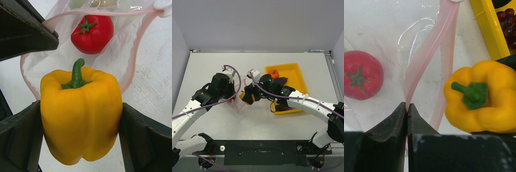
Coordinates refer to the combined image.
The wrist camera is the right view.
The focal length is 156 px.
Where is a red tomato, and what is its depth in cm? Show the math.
Pixel: (357, 74)
Edge pixels: (347, 96), (368, 53)
Span in pixels = √((368 - 347)² + (96 - 53)²) = 48 px
Real span ≈ 7.5 cm
Depth = focal length × real span / span in pixels = 156 × 7.5 / 48 = 24.4 cm
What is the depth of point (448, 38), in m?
0.337
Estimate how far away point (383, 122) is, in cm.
9.4
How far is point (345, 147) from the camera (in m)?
0.031
